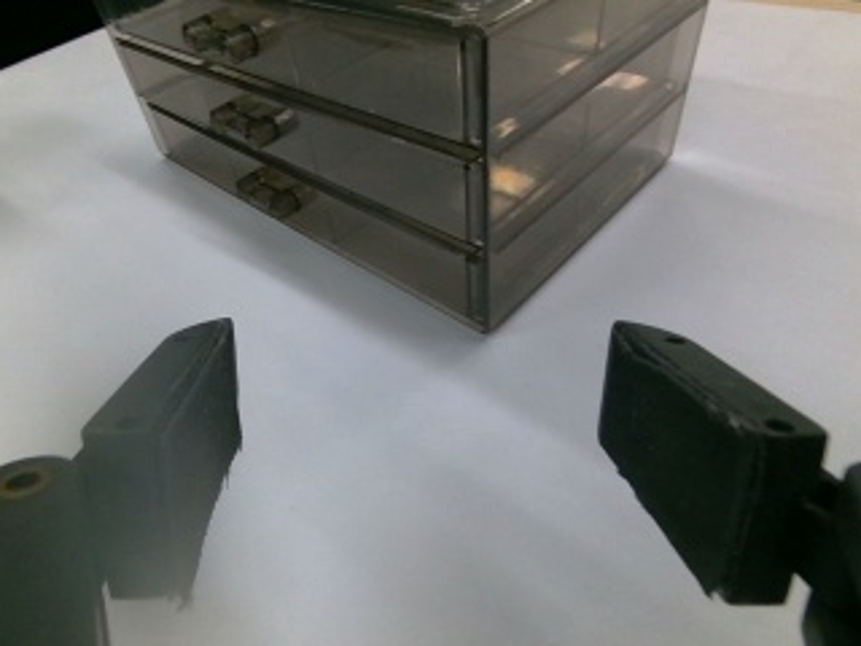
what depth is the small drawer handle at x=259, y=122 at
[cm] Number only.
23
